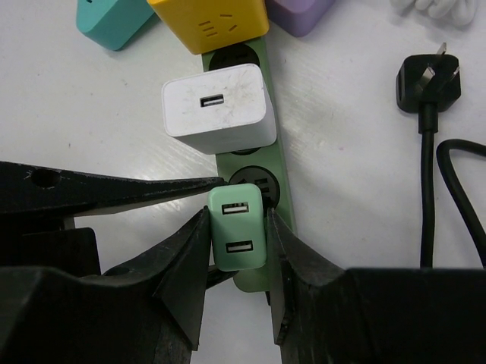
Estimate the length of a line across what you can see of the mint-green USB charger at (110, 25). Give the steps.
True span ≈ 5.1 cm
Opposite edges: (77, 25), (142, 25)
Apparent span = 142 − 77 = 65 px
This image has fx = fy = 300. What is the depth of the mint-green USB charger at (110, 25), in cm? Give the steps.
Distance from the camera = focal length × true span / apparent span = 300 × 5.1 / 65 = 23.5 cm
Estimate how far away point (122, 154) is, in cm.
25.9
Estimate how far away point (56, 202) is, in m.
0.111
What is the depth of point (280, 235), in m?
0.107
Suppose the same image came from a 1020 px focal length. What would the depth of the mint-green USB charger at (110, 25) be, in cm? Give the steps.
Distance from the camera = focal length × true span / apparent span = 1020 × 5.1 / 65 = 80.0 cm
